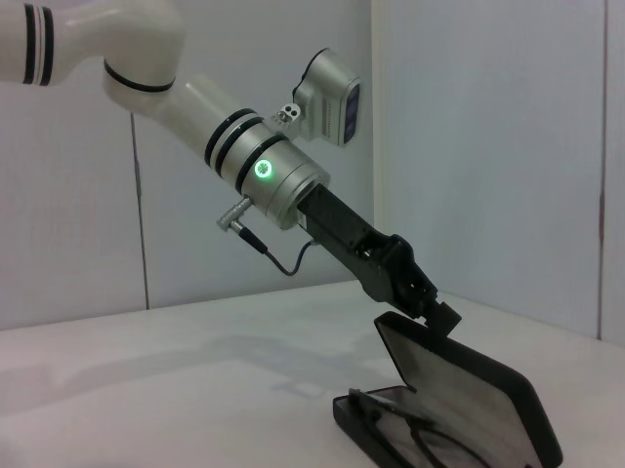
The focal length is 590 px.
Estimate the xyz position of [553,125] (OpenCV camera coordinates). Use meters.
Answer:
(0.267, -0.126, 0.682)

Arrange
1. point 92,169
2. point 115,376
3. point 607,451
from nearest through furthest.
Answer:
1. point 607,451
2. point 115,376
3. point 92,169

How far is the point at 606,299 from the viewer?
0.652 metres

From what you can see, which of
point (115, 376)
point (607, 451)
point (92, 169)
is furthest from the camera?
point (92, 169)

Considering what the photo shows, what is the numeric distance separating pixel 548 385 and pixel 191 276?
20.10 inches

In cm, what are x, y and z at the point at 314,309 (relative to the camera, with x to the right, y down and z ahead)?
(-0.6, 10.3, 81.9)

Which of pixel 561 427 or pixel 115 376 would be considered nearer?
pixel 561 427

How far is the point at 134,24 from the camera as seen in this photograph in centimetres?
40.9

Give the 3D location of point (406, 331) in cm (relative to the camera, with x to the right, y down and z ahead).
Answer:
(6.5, 7.1, 43.7)

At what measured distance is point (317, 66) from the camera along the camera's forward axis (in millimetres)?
487

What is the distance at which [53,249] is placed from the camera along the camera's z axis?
0.763 metres

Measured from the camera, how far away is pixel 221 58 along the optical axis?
832mm

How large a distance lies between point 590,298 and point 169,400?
1.528ft

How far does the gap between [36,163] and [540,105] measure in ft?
2.007

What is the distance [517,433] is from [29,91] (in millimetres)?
663

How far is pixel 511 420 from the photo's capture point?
0.353 metres

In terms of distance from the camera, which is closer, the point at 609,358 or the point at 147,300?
the point at 609,358

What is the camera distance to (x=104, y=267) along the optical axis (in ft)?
2.617

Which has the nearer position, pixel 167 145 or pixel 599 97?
pixel 599 97

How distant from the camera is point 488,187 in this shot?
780 millimetres

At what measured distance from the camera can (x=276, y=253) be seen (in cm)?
93.0

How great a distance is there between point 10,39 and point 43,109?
0.389 m

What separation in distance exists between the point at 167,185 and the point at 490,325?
467mm
